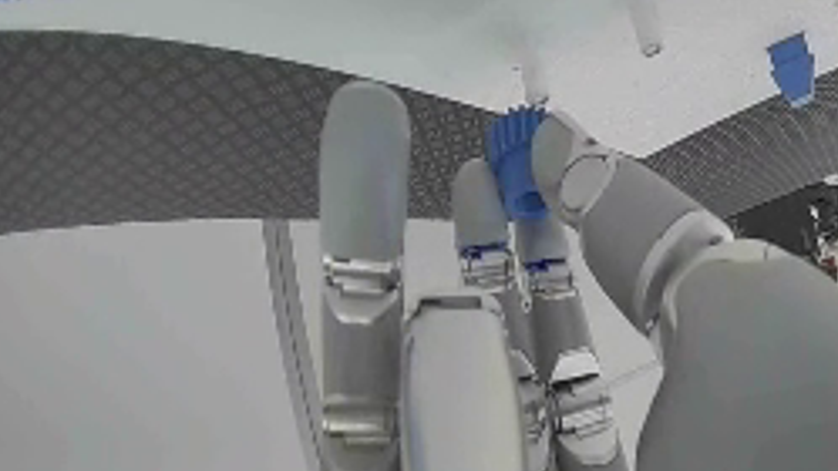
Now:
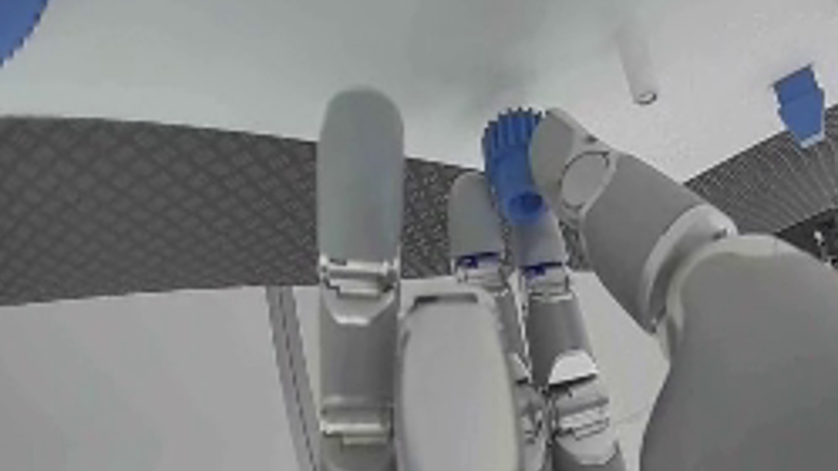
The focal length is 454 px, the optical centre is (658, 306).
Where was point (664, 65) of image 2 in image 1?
[669, 21]
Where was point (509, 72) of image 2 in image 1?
[530, 20]
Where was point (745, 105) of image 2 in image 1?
[742, 63]
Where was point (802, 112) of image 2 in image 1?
[794, 76]
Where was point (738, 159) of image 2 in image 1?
[736, 119]
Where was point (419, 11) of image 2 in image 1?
out of view
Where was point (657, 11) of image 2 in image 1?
out of view
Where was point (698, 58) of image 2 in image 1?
[698, 19]
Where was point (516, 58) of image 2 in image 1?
[537, 8]
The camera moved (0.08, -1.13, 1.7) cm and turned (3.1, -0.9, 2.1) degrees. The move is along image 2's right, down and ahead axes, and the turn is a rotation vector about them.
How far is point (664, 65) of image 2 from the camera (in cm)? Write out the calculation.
Same point in image 1: (669, 21)
Lens distortion: too large to triangulate
Depth ≈ 14.7 cm
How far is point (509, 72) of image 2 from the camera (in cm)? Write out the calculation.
Same point in image 1: (530, 20)
Lens distortion: too large to triangulate
Depth ≈ 12.1 cm
